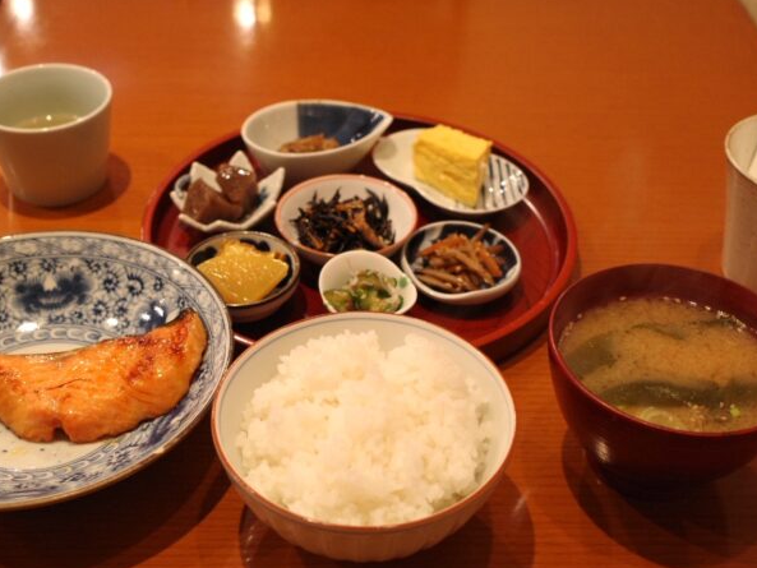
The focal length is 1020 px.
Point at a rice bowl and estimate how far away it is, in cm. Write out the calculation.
Location: (363, 433)
Endpoints: (212, 430), (513, 435)
Span in pixels = √((513 - 212)² + (435 - 430)²) = 301 px
Actual span ≈ 11.7 cm
Distance from the camera = focal length × actual span / span in pixels = 1020 × 11.7 / 301 = 39.6 cm
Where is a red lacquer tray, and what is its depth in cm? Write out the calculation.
Location: (471, 323)
Endpoints: (146, 220), (571, 273)
Span in pixels = √((571 - 146)² + (273 - 220)²) = 428 px
Actual span ≈ 23.5 cm
Distance from the camera = focal length × actual span / span in pixels = 1020 × 23.5 / 428 = 56.0 cm
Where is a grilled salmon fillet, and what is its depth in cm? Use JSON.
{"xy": [36, 382], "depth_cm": 46.1}
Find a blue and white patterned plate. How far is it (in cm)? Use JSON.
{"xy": [18, 321], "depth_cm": 51.6}
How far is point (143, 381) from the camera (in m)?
0.451
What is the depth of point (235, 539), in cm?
42.8
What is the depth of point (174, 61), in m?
0.745
